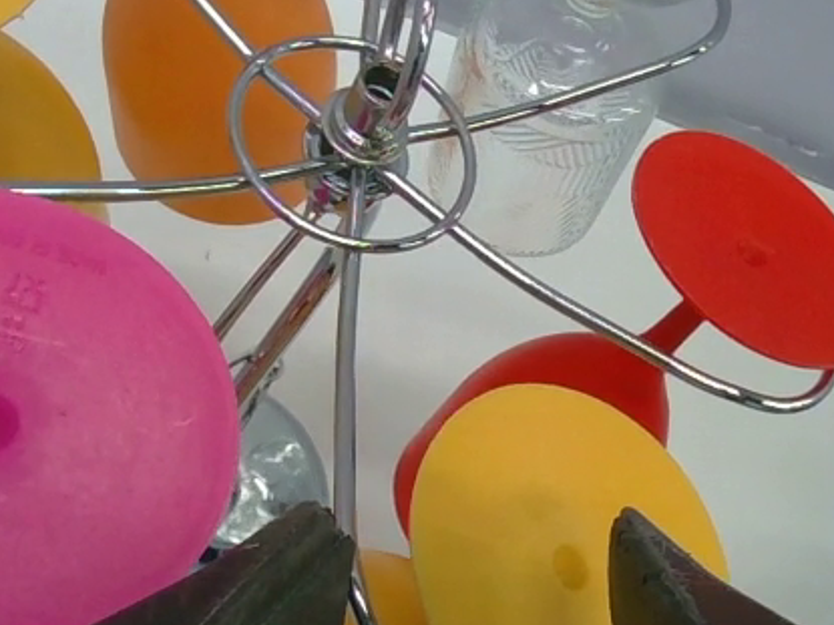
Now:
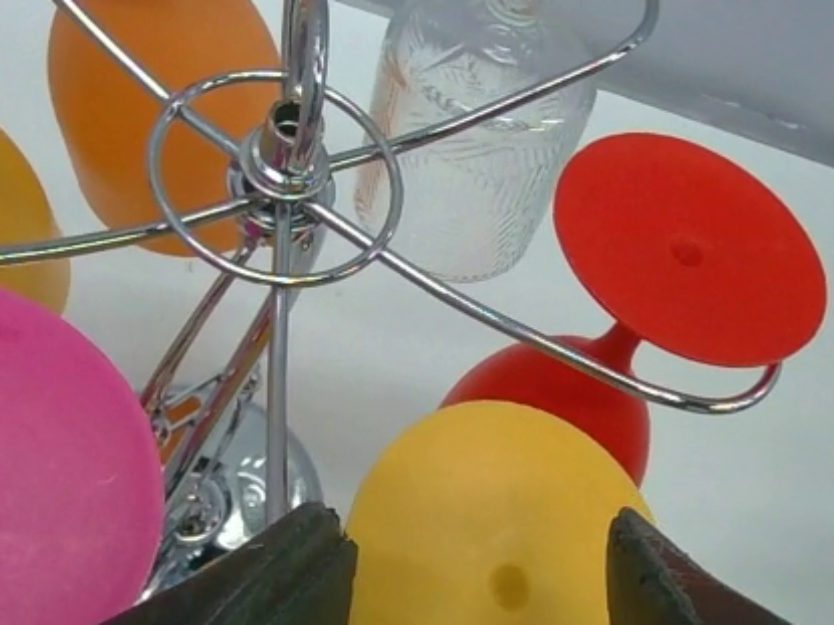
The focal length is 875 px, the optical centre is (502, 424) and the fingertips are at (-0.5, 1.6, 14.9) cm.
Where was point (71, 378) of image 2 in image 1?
[153, 316]
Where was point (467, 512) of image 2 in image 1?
[524, 489]
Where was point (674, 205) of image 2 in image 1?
[740, 203]
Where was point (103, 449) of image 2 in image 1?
[181, 390]
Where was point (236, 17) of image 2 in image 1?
out of view
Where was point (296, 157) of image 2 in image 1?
[389, 118]
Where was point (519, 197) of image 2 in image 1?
[585, 185]
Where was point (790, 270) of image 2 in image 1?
out of view
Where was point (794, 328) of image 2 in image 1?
out of view
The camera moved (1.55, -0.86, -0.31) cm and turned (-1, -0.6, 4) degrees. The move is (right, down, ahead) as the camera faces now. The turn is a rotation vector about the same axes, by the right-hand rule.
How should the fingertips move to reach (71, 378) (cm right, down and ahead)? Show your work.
Same point in image 1: (153, 316)
Lens distortion: small
Corrected for the turn = (153, 316) rotated by (1, 0.6, -4) degrees = (156, 325)
Shift in x = 156 - 71 = 85 px
Pixels from centre = 156 - 502 = -346 px
Depth = (focal length * move right - pixels from centre * move ahead) / shift = (875 * 1.55 - (-346) * (-0.31)) / 85 = (1356.25 - 107.26) / 85 = 1248.99 / 85 = 14.7 cm
Right of the camera = (x - centre x) * depth / focal length = (71 - 502) * 14.7 / 875 = -7.2 cm
Down from the camera = (y - centre y) * depth / focal length = (378 - 424) * 14.7 / 875 = -0.8 cm
From the fingertips = (right, down, depth) - fingertips = (-7.2, -0.8, 14.7) - (-0.5, 1.6, 14.9) = (-6.7, -2.4, -0.2) cm
Between the fingers? no
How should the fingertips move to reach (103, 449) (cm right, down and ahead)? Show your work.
Same point in image 1: (181, 390)
Lens distortion: small
Corrected for the turn = (181, 390) rotated by (1, 0.6, -4) degrees = (189, 397)
Shift in x = 189 - 103 = 86 px
Pixels from centre = 189 - 502 = -313 px
Depth = (focal length * move right - pixels from centre * move ahead) / shift = (875 * 1.55 - (-313) * (-0.31)) / 86 = (1356.25 - 97.03) / 86 = 1259.22 / 86 = 14.6 cm
Right of the camera = (x - centre x) * depth / focal length = (103 - 502) * 14.6 / 875 = -6.7 cm
Down from the camera = (y - centre y) * depth / focal length = (449 - 424) * 14.6 / 875 = 0.4 cm
From the fingertips = (right, down, depth) - fingertips = (-6.7, 0.4, 14.6) - (-0.5, 1.6, 14.9) = (-6.2, -1.2, -0.3) cm
Between the fingers? no
